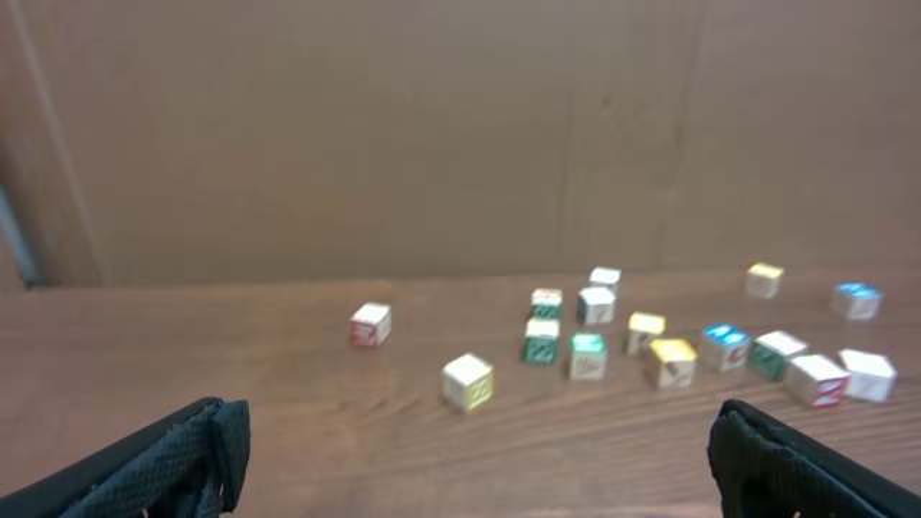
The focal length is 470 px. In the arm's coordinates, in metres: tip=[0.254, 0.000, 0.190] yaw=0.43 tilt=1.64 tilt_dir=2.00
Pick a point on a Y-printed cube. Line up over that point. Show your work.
Y-printed cube: pixel (468, 376)
Going straight down, the gripper lands: below the picture
Offset right in the picture ~ 0.005 m
Offset up in the picture ~ 0.250 m
Picture right, in the arm's axes = (cos(yaw), sin(yaw)) = (cos(0.43), sin(0.43)) = (0.909, 0.417)
Picture up, in the arm's axes = (-sin(yaw), cos(yaw)) = (-0.417, 0.909)
Move = offset right * picture right + offset up * picture up = 0.005 * (0.909, 0.417) + 0.250 * (-0.417, 0.909) = (-0.100, 0.229) m
New position = tip + move = (0.254, 0.000) + (-0.100, 0.229) = (0.154, 0.229) m
Length of the move = sqrt((-0.100)**2 + 0.229**2) = 0.250 m
Lined up before the move (within 0.02 m)? 0.250 >= 0.02, so no
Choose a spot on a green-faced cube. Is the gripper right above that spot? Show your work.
Green-faced cube: pixel (779, 347)
Going straight down, the gripper lands: below the picture
Offset right in the picture ~ 0.290 m
Offset up in the picture ~ 0.290 m
Picture right, in the arm's axes = (cos(yaw), sin(yaw)) = (cos(0.43), sin(0.43)) = (0.909, 0.417)
Picture up, in the arm's axes = (-sin(yaw), cos(yaw)) = (-0.417, 0.909)
Move = offset right * picture right + offset up * picture up = 0.290 * (0.909, 0.417) + 0.290 * (-0.417, 0.909) = (0.143, 0.385) m
New position = tip + move = (0.254, 0.000) + (0.143, 0.385) = (0.397, 0.385) m
Length of the move = sqrt(0.143**2 + 0.385**2) = 0.411 m
Lined up (within 0.02 m)? 0.411 >= 0.02, so no
